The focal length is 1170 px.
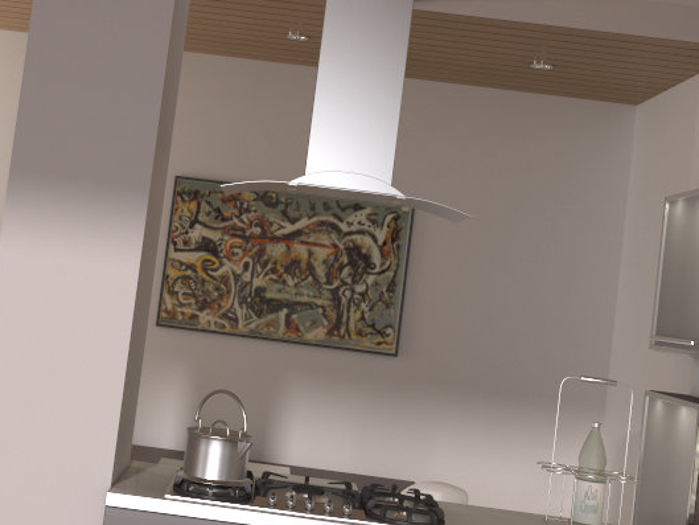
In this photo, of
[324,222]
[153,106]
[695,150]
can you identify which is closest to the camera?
[153,106]

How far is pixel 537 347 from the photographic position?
6.26 meters

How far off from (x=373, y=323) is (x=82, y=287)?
3.11 meters

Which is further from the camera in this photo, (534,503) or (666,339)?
(534,503)

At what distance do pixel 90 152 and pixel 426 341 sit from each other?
3.28m

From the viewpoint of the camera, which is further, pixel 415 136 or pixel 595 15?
pixel 415 136

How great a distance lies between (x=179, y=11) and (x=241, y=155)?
2803 mm

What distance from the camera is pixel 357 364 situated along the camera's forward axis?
20.4ft

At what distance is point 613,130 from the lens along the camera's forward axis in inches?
248

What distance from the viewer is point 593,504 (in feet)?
11.7

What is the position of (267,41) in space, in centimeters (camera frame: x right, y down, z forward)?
(-40, -108, 571)

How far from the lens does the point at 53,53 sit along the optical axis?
3.23m

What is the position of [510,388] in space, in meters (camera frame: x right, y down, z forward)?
(0.83, 0.65, 6.25)

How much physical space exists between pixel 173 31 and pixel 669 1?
4.58 ft

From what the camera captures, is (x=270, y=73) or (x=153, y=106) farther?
(x=270, y=73)

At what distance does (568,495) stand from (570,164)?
67.7 inches

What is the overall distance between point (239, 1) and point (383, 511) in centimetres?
253

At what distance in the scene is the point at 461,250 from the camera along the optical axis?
6.25m

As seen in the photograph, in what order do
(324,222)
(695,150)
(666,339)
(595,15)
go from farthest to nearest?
(324,222) > (695,150) > (666,339) > (595,15)

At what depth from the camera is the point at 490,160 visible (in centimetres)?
627

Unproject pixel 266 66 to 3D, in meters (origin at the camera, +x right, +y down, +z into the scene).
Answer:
(-0.44, -1.05, 6.21)

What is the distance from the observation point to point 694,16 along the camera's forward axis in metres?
3.45

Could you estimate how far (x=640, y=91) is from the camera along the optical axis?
19.5ft
